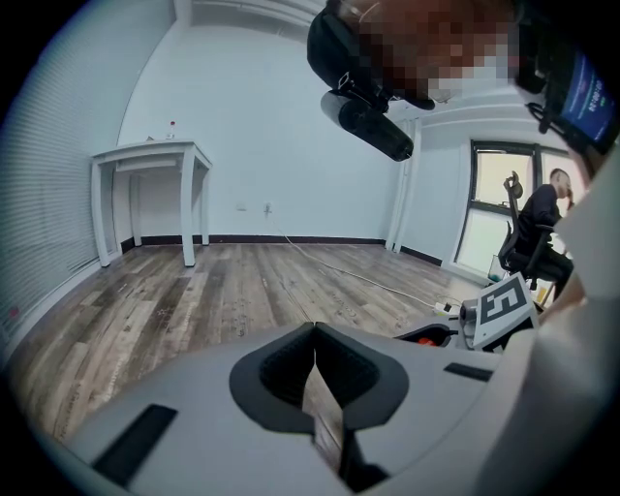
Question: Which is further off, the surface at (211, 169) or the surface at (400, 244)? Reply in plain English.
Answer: Probably the surface at (400, 244).

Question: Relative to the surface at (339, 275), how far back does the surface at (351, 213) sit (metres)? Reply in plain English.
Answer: Around 0.95 meters, I think.

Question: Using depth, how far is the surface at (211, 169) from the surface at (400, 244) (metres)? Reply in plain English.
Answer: 2.52 meters

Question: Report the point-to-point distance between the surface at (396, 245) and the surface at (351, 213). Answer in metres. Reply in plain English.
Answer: That's roughly 0.85 meters.

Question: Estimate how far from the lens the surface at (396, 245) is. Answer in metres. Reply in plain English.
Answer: It's about 2.02 meters away.

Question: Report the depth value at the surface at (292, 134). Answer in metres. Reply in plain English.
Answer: 1.31 meters, roughly.

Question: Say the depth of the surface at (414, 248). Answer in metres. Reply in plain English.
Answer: About 1.91 meters from the camera.

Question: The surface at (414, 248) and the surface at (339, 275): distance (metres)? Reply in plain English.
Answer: Just about 1.59 meters.

